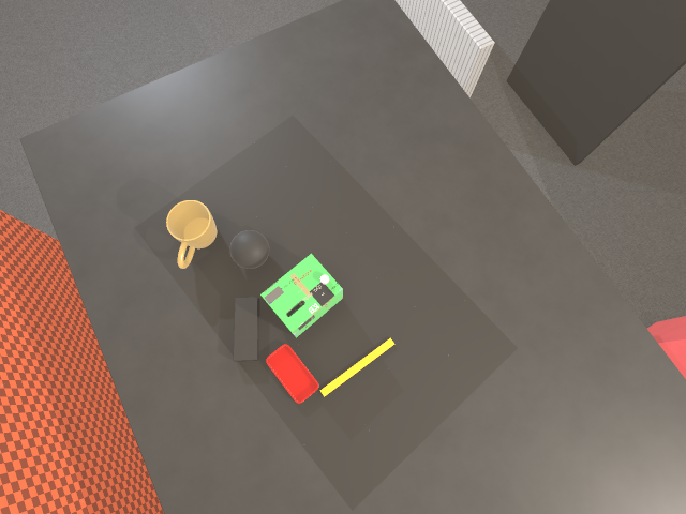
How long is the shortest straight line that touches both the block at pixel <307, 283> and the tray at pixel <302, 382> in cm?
1.7
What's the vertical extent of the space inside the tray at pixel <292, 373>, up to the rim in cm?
0.8
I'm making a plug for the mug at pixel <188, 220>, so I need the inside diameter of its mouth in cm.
6.9
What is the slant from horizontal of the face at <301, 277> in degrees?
0
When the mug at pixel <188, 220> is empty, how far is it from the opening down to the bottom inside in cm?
5.9
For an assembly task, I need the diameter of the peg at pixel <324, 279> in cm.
1.4
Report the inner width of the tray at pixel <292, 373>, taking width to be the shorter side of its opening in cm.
4.1
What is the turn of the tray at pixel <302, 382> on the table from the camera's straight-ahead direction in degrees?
41
